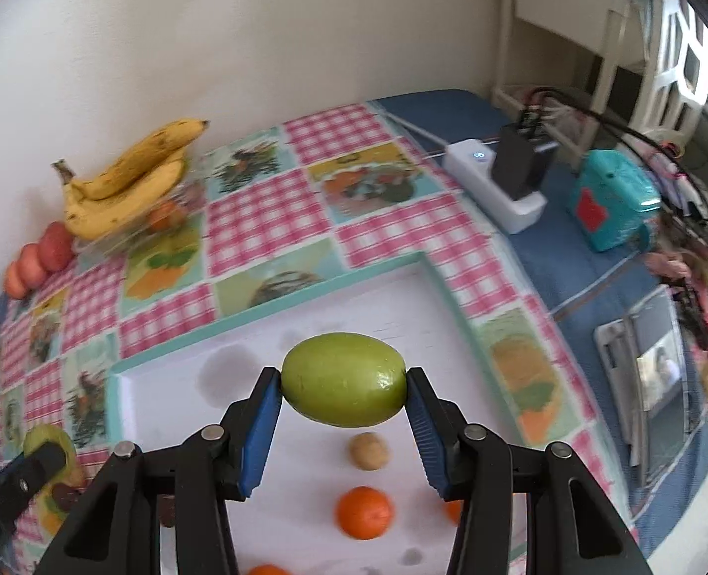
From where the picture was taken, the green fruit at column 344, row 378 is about 10.1 cm away.
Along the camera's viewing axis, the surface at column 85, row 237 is 23.8 cm out.
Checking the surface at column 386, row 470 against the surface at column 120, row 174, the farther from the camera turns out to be the surface at column 120, row 174.
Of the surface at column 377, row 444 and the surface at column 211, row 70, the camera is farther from the surface at column 211, row 70.
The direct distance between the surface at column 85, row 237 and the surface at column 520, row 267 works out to 44.5 cm.
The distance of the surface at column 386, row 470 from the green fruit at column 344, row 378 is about 11.5 cm.
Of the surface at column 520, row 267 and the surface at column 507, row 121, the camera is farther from the surface at column 507, row 121.
